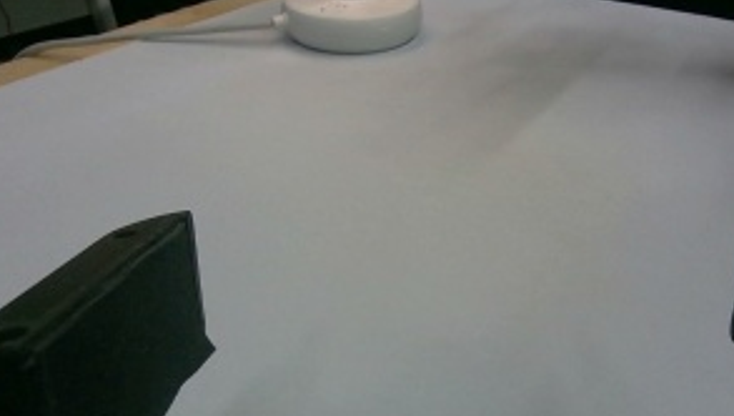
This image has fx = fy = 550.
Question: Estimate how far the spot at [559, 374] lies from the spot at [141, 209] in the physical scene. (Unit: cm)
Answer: Approx. 21.2 cm

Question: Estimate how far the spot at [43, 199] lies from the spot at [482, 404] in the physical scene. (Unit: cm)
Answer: Approx. 24.1 cm

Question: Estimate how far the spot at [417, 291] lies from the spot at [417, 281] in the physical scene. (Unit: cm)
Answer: Approx. 0.6 cm

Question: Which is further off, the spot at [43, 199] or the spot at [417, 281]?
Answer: The spot at [43, 199]

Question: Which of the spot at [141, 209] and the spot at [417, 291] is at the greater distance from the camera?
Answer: The spot at [141, 209]

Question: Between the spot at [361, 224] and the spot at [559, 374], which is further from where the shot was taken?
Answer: The spot at [361, 224]

